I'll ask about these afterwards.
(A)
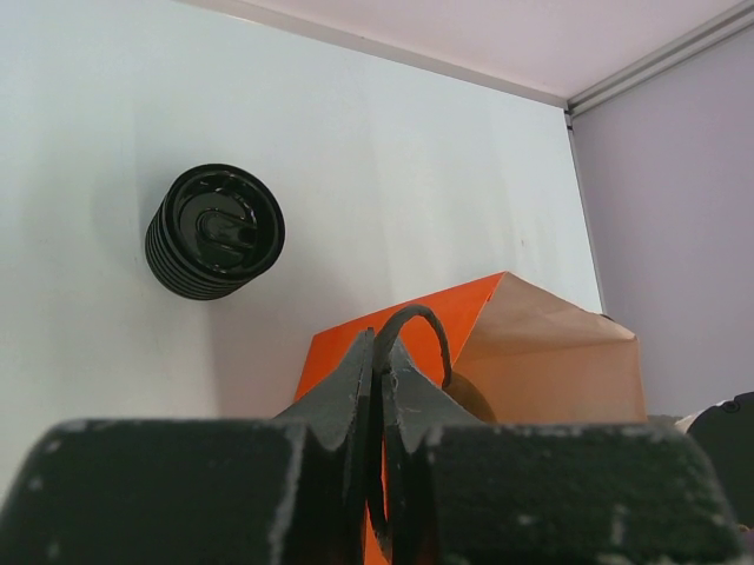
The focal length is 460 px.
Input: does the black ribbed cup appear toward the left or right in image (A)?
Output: left
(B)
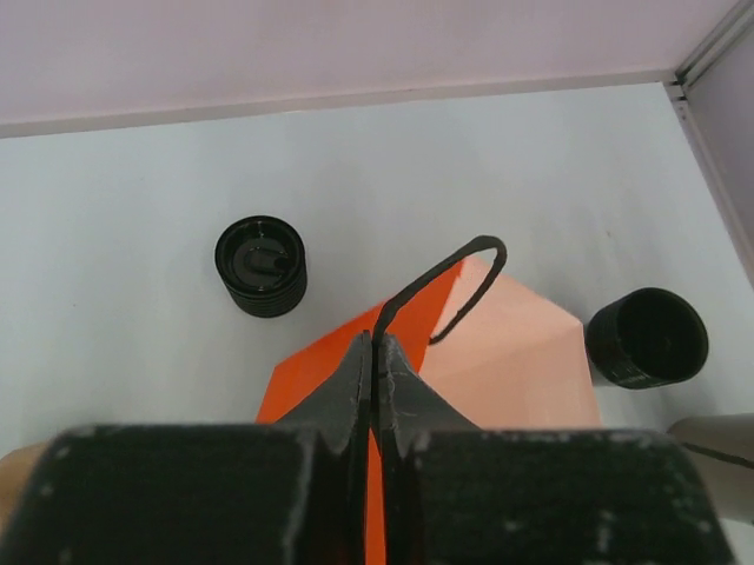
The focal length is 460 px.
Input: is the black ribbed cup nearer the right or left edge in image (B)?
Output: left
